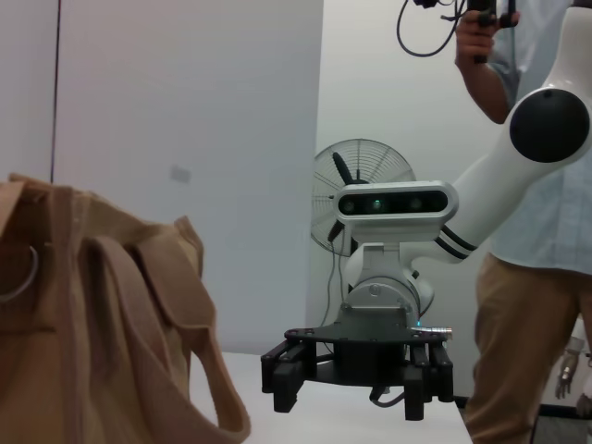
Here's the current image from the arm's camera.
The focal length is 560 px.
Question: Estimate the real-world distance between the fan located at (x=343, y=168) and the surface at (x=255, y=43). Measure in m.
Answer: 1.72m

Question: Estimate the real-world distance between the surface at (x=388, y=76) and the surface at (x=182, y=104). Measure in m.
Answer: 1.78m

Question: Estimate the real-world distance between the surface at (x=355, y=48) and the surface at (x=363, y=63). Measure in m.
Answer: 0.07m

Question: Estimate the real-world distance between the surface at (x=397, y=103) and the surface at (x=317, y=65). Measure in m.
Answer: 1.72m

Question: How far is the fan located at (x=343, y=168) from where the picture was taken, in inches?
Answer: 100in

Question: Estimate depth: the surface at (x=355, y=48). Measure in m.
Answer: 2.47m

